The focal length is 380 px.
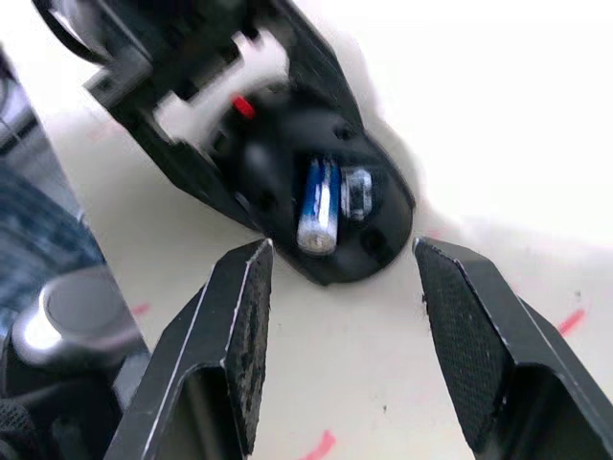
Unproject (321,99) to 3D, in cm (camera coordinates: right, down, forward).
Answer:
(0.6, -5.3, 16.1)

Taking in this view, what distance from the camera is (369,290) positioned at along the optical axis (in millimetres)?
162

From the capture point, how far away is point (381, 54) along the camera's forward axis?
199 millimetres

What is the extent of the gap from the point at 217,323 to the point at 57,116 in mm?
261

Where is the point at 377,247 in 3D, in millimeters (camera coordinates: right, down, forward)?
(28, 9, 148)

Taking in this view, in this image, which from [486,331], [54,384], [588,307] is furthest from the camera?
[54,384]

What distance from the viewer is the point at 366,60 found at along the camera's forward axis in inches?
7.84

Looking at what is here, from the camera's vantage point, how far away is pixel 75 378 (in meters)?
0.300

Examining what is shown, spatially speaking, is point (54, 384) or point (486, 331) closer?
point (486, 331)

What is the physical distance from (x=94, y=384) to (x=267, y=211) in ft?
0.839

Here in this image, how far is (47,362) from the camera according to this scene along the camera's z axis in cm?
30.0

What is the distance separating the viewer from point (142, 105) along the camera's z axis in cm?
14.9

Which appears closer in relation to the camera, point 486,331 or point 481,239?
point 486,331

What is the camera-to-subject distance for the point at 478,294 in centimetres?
6.7

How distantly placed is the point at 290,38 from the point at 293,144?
0.152 ft

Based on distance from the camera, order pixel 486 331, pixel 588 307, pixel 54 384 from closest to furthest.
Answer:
1. pixel 486 331
2. pixel 588 307
3. pixel 54 384

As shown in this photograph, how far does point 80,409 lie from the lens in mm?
271

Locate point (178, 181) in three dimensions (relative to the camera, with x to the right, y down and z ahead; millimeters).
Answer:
(-54, -18, 159)

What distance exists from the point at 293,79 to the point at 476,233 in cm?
10.3

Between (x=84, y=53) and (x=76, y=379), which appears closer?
(x=84, y=53)

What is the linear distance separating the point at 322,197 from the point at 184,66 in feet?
0.252

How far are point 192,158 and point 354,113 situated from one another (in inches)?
2.81

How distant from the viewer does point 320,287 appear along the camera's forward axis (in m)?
0.168
